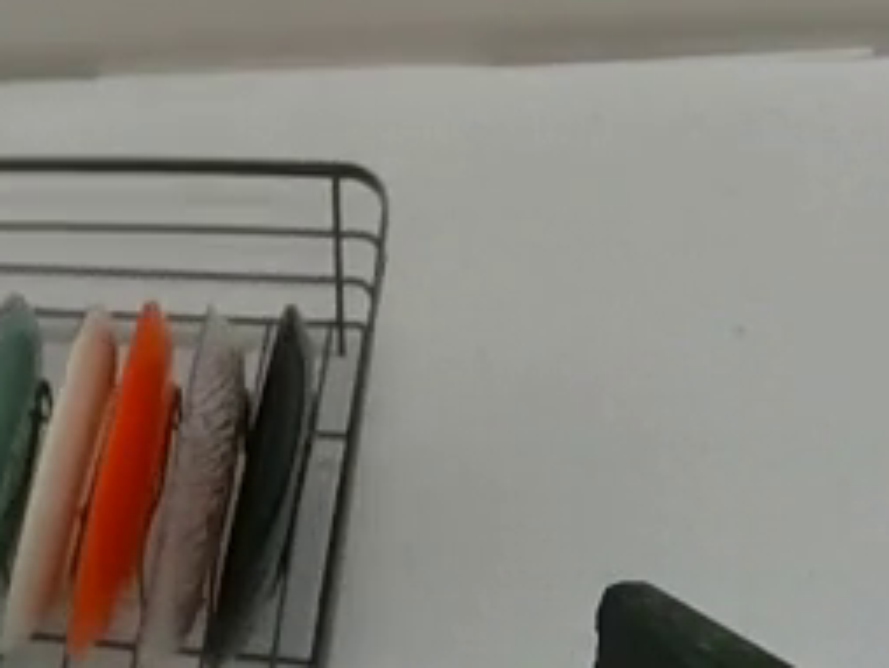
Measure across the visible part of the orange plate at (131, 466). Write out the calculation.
Actual size ≈ 13.0 cm
Edges: (88, 648), (164, 321)
Size in the image = √((164 - 88)² + (648 - 321)²) = 336 px
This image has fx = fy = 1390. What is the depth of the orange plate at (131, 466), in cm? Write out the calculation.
Distance = focal length × actual size / size in the image = 1390 × 13.0 / 336 = 53.8 cm
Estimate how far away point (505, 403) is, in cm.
64.3
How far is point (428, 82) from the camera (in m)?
0.750
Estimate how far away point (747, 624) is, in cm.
57.2
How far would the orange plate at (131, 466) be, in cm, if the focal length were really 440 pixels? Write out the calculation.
Distance = focal length × actual size / size in the image = 440 × 13.0 / 336 = 17.0 cm
